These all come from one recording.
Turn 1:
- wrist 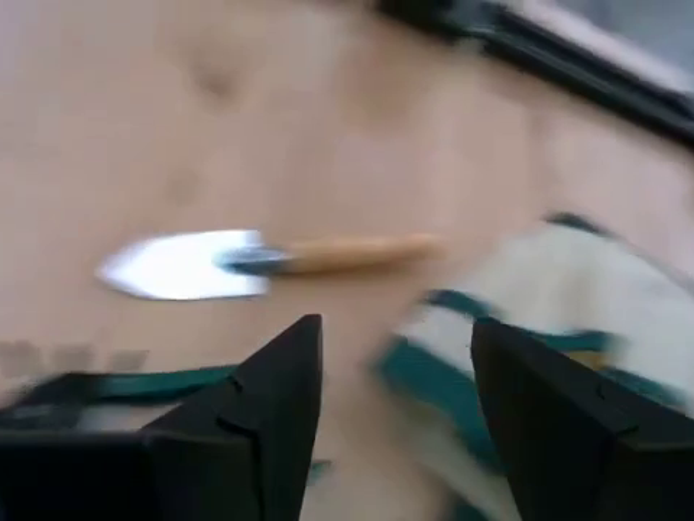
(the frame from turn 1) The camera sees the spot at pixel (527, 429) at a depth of 79 millimetres.
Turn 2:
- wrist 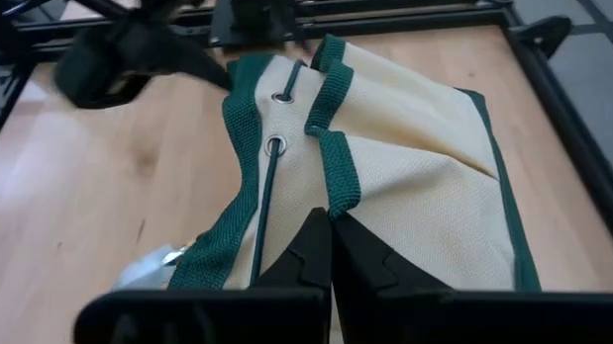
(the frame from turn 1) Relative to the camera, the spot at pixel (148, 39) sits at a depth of 302 millimetres.
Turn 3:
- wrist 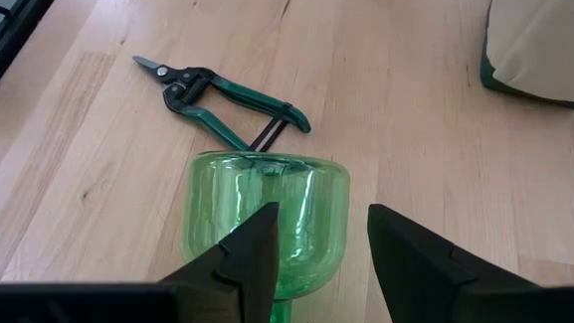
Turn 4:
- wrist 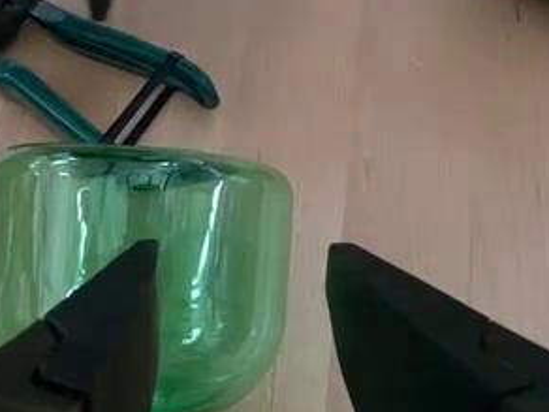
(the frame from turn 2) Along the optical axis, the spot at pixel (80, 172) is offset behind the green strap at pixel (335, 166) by 258 millimetres.
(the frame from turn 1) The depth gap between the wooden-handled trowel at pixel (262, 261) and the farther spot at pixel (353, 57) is 122 millimetres.
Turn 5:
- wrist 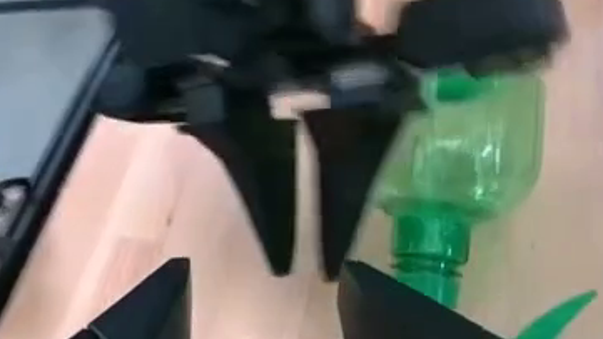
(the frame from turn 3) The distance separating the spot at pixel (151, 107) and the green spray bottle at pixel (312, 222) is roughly 186 millimetres.
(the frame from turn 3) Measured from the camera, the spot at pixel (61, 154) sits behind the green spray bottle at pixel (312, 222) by 115 millimetres.
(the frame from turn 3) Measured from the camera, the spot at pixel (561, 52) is 201 millimetres away.
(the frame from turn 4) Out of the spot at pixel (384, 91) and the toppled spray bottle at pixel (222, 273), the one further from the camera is the spot at pixel (384, 91).
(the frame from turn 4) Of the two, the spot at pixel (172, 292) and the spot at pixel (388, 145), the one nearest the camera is the spot at pixel (172, 292).
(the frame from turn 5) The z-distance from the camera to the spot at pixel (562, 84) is 328 millimetres.
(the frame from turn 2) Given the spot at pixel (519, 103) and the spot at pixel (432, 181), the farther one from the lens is the spot at pixel (519, 103).
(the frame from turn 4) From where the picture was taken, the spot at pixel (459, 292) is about 224 millimetres away.
